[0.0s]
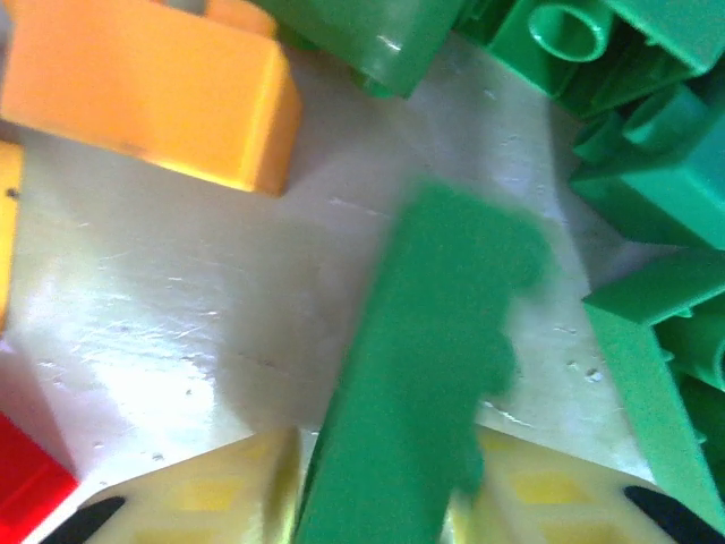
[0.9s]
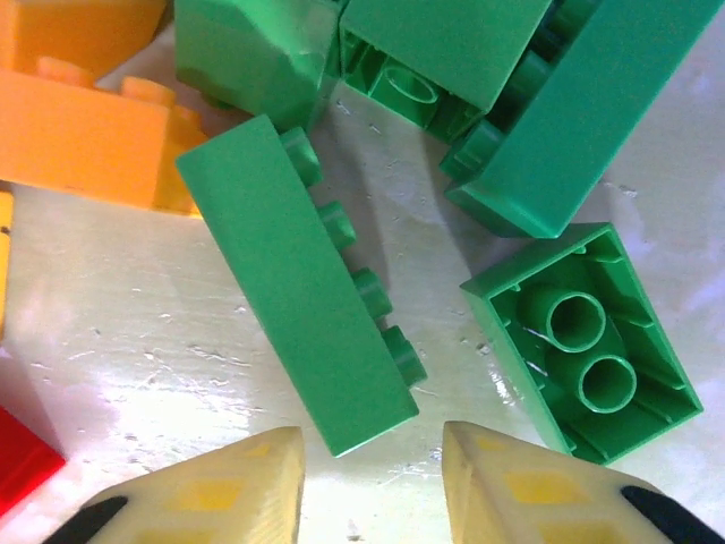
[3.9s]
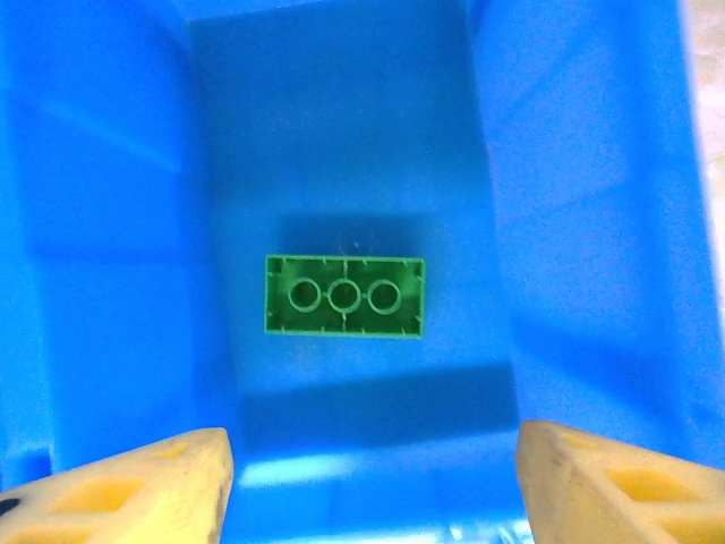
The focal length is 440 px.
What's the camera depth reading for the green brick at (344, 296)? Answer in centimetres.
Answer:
17.9cm
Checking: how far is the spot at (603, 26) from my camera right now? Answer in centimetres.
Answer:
10.0cm
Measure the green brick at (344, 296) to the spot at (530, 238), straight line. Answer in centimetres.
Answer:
7.4cm
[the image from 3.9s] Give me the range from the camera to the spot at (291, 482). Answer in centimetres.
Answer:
18.6cm
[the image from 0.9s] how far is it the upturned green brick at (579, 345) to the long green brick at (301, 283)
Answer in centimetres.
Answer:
6.1cm
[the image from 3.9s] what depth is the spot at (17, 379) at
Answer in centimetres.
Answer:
9.3cm
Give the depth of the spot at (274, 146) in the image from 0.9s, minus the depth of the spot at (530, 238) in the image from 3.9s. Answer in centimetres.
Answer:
-7.7cm
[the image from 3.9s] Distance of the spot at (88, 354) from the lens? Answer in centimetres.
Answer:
10.7cm
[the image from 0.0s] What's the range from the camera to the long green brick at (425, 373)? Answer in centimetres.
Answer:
7.4cm
